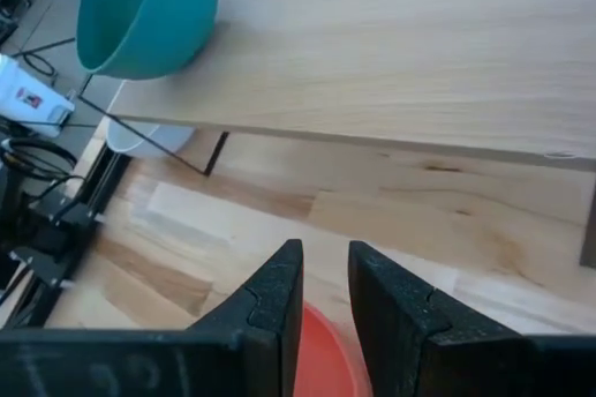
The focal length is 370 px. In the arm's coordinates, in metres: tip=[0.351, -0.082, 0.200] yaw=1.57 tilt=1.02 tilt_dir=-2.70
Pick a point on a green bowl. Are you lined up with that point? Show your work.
Green bowl: at (145, 20)
Going straight down, the gripper lands at: (403, 298)
Offset right in the picture: about -0.130 m
Offset up in the picture: about 0.199 m
Picture right, in the arm's axes = (cos(yaw), sin(yaw)) = (cos(1.57), sin(1.57)) = (0.001, 1.000)
Picture up, in the arm's axes = (-sin(yaw), cos(yaw)) = (-1.000, 0.001)
Move = offset right * picture right + offset up * picture up = -0.130 * (0.001, 1.000) + 0.199 * (-1.000, 0.001) = (-0.199, -0.130) m
Goal = tip + move = (0.351, -0.082) + (-0.199, -0.130) = (0.152, -0.212) m
Length of the move = sqrt((-0.199)^2 + (-0.130)^2) = 0.238 m
Lined up (within 0.02 m)? 0.238 >= 0.02, so no
